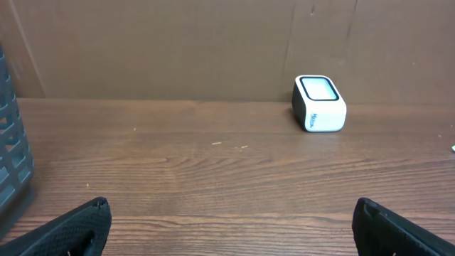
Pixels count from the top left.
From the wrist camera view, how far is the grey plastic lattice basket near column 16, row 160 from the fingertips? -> My estimate: 30.2 centimeters.
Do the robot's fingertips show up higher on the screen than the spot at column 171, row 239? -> Yes.
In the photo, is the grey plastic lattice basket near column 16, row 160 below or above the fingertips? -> The grey plastic lattice basket near column 16, row 160 appears above the fingertips in the photo.
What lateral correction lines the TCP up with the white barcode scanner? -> 18.5 centimeters to the right, approximately.
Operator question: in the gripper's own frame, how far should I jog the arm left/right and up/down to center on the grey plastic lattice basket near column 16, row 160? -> It's 24.8 centimeters to the left and 7.9 centimeters down in the gripper's frame.
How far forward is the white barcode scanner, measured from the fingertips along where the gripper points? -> Still 38.5 centimeters.
